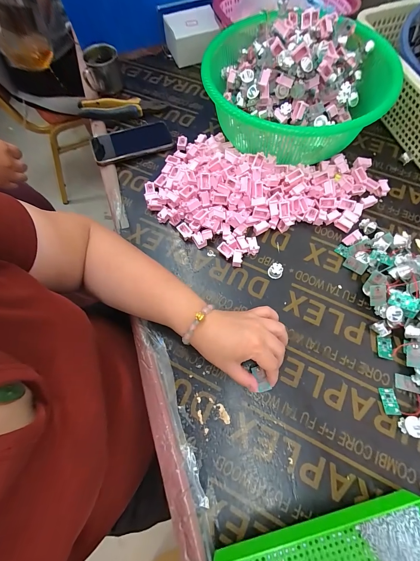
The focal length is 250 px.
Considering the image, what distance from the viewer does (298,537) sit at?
26.6 cm

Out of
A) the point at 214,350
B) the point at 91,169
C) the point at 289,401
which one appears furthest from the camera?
the point at 91,169

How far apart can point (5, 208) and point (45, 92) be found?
0.967 m

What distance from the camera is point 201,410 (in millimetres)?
348

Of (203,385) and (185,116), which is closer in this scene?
(203,385)

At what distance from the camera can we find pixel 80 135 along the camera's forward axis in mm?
1269

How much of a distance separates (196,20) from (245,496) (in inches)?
35.81

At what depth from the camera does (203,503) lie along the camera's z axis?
1.010 feet

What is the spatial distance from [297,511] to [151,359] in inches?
10.26

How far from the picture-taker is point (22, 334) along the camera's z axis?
0.688 ft

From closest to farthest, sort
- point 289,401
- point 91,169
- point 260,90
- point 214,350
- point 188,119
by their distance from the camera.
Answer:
point 214,350 < point 289,401 < point 260,90 < point 188,119 < point 91,169

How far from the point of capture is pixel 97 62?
0.546 meters

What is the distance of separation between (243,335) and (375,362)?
0.210m

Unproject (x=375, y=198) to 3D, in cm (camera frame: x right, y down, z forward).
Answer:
(29.7, -14.7, 44.6)

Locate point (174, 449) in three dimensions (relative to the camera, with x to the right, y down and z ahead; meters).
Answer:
(-0.047, 0.219, 0.323)

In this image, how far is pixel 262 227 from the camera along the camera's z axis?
1.437 feet

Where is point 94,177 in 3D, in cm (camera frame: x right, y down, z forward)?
(-68.4, -60.8, 146.9)

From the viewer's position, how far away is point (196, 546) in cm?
28.8

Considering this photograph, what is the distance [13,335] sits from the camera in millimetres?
203

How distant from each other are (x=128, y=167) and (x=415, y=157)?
558 mm

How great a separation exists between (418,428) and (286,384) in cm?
16.3

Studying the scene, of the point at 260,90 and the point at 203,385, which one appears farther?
the point at 260,90

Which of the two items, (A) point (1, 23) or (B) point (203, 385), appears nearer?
(B) point (203, 385)
